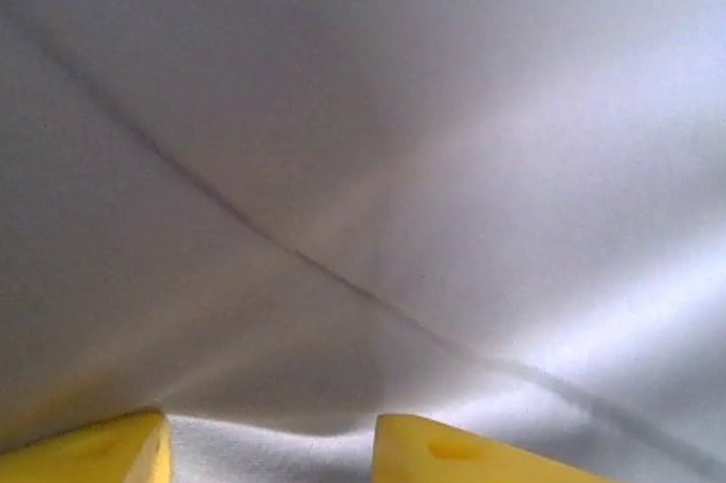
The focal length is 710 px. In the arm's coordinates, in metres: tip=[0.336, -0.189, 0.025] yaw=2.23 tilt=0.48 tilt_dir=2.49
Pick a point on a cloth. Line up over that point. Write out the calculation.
Cloth: at (276, 100)
Going straight down, the gripper lands at: (242, 412)
Error right in the picture ≈ 0.006 m
Error up in the picture ≈ 0.044 m
Picture right, in the arm's axes = (cos(yaw), sin(yaw)) = (cos(2.23), sin(2.23)) = (-0.612, 0.790)
Picture up, in the arm's axes = (-sin(yaw), cos(yaw)) = (-0.790, -0.612)
Move = error right · picture right + error up · picture up = 0.006 · (-0.612, 0.790) + 0.044 · (-0.790, -0.612) = (-0.038, -0.022) m
New position = tip + move = (0.336, -0.189) + (-0.038, -0.022) = (0.298, -0.211) m
Distance to move = √((-0.038)² + (-0.022)²) = 0.044 m
Lined up to begin with (within 0.02 m)? 0.044 ≥ 0.02, so no
